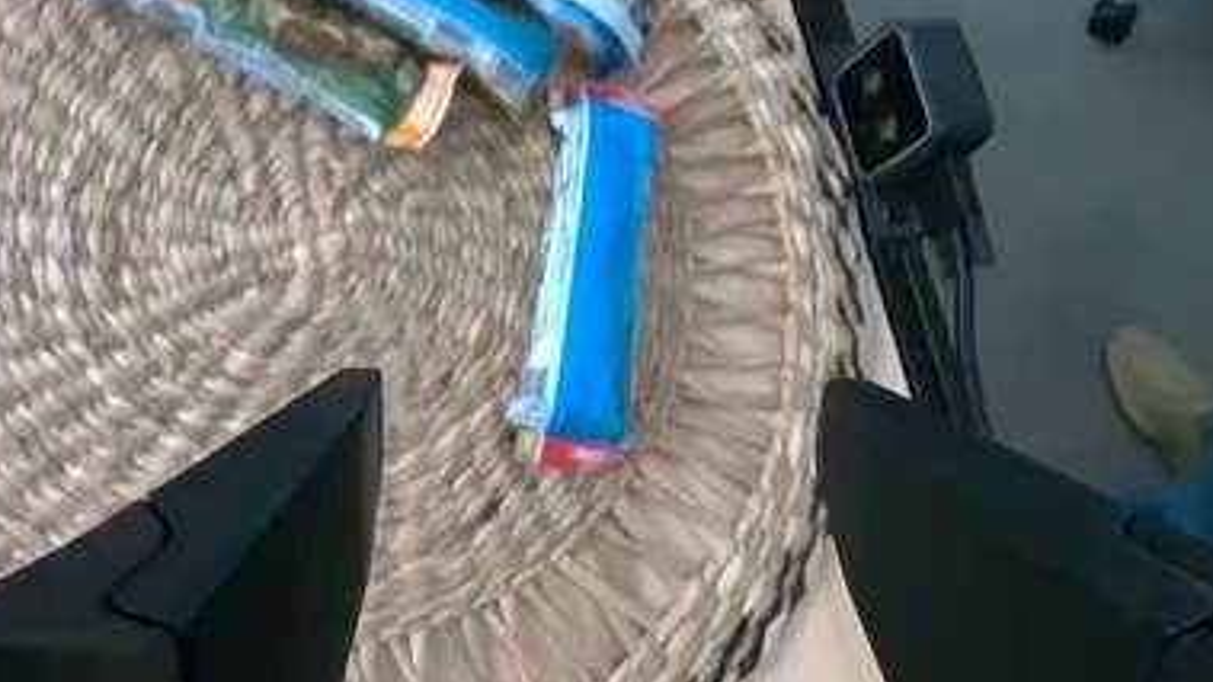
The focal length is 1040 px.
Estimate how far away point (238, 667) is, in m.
0.065
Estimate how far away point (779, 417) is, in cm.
34.8
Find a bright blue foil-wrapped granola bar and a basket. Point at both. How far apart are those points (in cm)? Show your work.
Bright blue foil-wrapped granola bar: pixel (574, 398), depth ≈ 31.6 cm
Basket: pixel (33, 251), depth ≈ 31.5 cm
Gap across the image ≈ 17.1 cm
Depth gap = 31.6 − 31.5 = 0.1 cm
Straight-line distance = √(gap across the image² + depth gap²) = √(17.1² + 0.1²) = 17.1 cm
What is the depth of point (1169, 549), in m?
0.068
